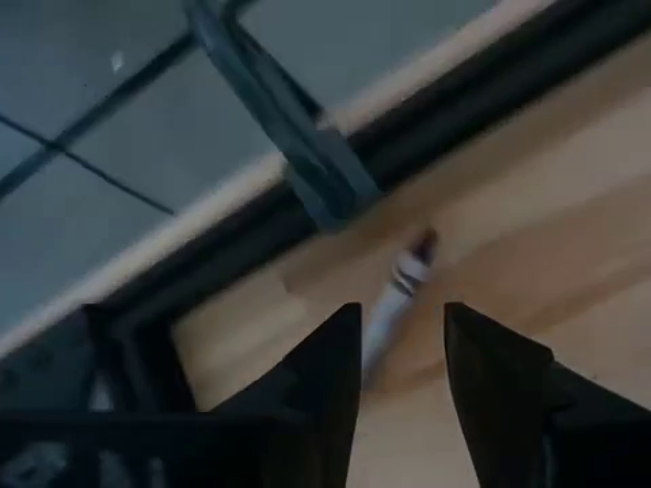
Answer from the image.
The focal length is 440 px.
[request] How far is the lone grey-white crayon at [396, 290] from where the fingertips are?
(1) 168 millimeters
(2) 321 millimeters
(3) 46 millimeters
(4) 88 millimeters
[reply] (3)
